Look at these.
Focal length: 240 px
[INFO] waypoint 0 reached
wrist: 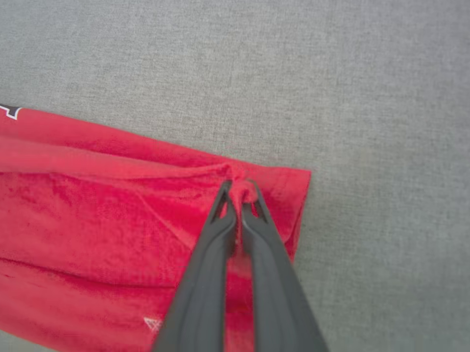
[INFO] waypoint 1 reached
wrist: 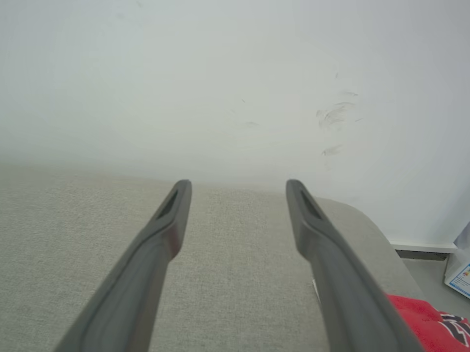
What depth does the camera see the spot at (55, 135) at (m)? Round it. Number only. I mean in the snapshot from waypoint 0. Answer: 0.19
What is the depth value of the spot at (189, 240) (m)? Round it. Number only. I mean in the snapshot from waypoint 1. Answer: 0.33
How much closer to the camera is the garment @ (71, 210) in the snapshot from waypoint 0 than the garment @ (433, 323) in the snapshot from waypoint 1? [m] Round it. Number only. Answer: 0.08
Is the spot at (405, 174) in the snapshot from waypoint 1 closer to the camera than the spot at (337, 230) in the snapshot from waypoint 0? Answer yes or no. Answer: No.
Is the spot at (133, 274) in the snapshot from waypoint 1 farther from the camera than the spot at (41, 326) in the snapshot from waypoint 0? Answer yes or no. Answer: No.
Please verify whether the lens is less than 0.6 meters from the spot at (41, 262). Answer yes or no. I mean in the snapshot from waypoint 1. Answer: Yes.
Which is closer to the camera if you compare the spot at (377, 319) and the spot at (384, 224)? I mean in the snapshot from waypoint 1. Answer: spot at (377, 319)
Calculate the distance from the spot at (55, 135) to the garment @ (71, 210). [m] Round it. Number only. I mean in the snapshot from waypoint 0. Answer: 0.06
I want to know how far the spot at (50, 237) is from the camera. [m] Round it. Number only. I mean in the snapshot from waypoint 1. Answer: 0.30
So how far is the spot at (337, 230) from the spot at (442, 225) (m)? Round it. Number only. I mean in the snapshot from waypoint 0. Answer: 0.06
